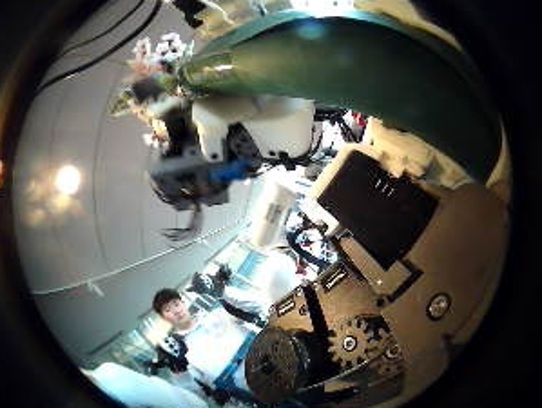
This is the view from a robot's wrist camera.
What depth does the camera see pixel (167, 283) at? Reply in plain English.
Pixel (167, 283) sits 1.70 m from the camera.
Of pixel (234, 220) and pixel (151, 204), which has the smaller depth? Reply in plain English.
Between pixel (234, 220) and pixel (151, 204), the one more in the foreground is pixel (151, 204).
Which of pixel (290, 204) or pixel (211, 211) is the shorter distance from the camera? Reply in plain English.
Between pixel (211, 211) and pixel (290, 204), the nearer to the camera turns out to be pixel (290, 204).
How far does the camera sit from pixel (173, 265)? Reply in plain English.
From the lens, pixel (173, 265) is about 1.75 m away.
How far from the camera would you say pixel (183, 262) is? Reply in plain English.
Measured from the camera, pixel (183, 262) is 1.95 m away.
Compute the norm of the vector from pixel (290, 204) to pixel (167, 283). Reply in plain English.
The actual distance between pixel (290, 204) and pixel (167, 283) is close to 2.58 m.
